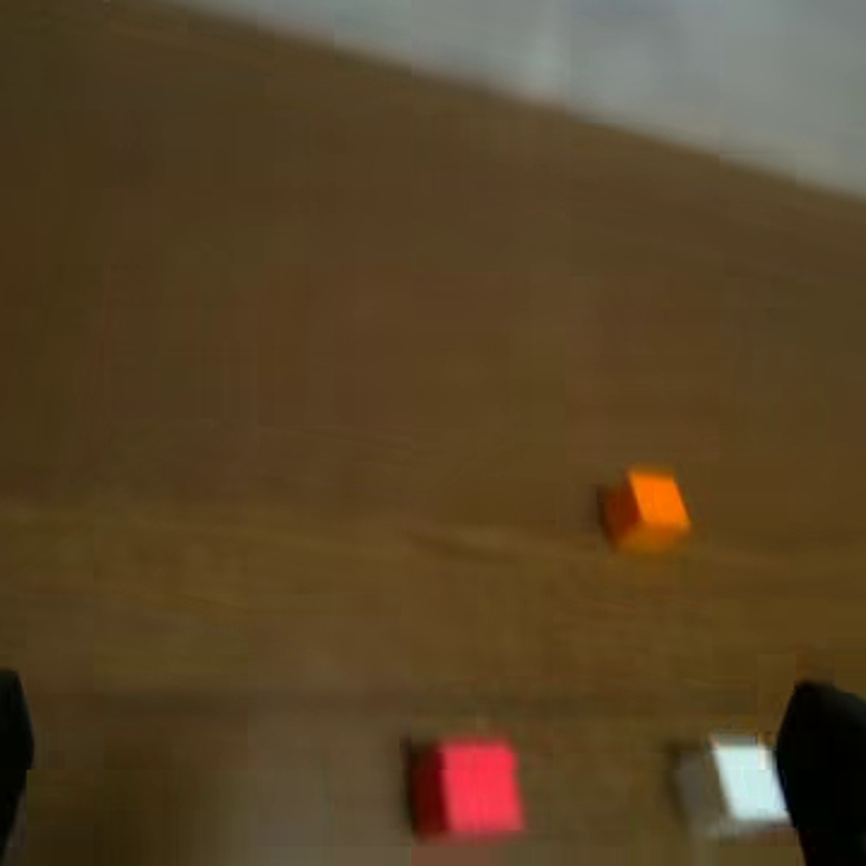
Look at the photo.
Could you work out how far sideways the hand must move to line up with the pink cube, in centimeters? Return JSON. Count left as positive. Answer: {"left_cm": -1.6}
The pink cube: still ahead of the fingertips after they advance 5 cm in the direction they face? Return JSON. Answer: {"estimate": true}
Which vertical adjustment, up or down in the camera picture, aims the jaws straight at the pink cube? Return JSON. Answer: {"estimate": "down"}
